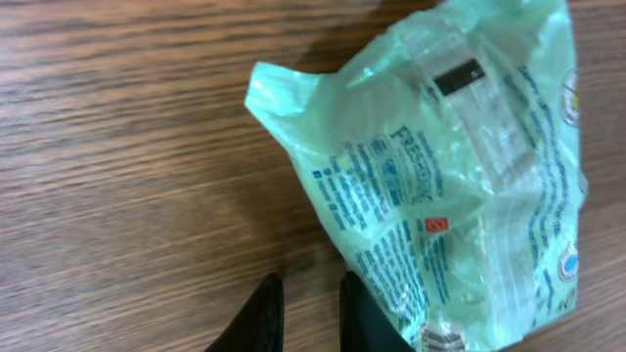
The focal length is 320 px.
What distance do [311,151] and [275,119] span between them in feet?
0.041

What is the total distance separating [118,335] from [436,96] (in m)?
0.109

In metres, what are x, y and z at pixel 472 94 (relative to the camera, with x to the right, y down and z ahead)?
(0.036, -0.019, 0.072)

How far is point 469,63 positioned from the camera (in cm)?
7.3

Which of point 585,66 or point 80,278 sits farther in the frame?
point 585,66

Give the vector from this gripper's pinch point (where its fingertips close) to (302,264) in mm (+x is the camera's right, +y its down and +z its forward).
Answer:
(-3, -5, 9)

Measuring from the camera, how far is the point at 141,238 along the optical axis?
86mm

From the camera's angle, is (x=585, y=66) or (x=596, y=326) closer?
(x=585, y=66)

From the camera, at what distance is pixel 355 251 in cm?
8.2

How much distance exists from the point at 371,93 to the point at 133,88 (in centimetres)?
5.7

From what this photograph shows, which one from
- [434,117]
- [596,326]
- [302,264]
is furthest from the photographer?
[596,326]

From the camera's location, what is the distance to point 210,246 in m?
0.092

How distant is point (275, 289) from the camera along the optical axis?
8.1 centimetres

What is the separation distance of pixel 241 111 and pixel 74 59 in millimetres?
38

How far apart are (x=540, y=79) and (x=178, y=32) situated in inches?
3.47

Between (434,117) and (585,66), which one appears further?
(585,66)

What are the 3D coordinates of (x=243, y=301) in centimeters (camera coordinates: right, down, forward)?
(-2.3, 4.0, 10.1)

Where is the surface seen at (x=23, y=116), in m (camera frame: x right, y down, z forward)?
(-0.065, -0.013, 0.070)

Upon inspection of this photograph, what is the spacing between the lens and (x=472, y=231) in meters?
0.078

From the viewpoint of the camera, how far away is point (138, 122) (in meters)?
0.077

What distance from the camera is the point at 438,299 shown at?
8.7 centimetres

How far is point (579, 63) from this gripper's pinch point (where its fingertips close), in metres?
0.123

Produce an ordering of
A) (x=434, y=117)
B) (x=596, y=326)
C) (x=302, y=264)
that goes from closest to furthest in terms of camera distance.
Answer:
(x=434, y=117) → (x=302, y=264) → (x=596, y=326)

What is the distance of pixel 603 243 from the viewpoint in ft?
0.498

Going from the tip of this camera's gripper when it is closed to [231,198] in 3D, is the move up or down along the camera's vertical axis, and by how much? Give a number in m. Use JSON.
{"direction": "up", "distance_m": 0.028}

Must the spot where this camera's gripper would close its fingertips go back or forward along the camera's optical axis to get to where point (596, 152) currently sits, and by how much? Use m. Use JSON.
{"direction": "forward", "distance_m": 0.035}
